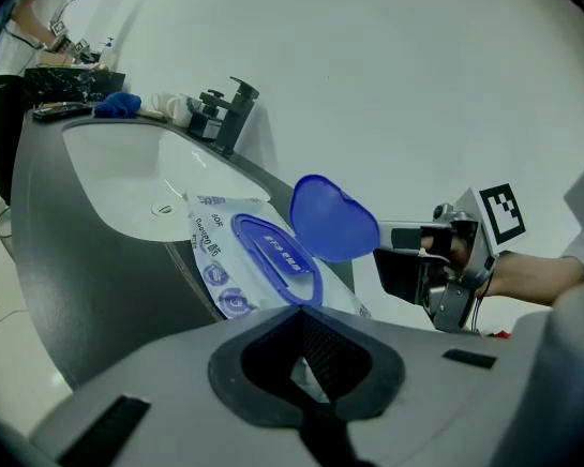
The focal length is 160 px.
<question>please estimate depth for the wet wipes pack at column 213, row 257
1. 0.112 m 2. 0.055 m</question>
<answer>1. 0.112 m</answer>
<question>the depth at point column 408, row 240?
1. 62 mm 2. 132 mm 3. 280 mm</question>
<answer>2. 132 mm</answer>
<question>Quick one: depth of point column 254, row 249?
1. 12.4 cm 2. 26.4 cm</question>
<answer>1. 12.4 cm</answer>
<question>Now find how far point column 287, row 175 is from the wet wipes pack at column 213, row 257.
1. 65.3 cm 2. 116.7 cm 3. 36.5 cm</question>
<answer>3. 36.5 cm</answer>
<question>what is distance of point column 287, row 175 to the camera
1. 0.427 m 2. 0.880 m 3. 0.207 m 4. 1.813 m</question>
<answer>1. 0.427 m</answer>
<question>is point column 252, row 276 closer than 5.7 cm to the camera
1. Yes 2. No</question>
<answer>2. No</answer>
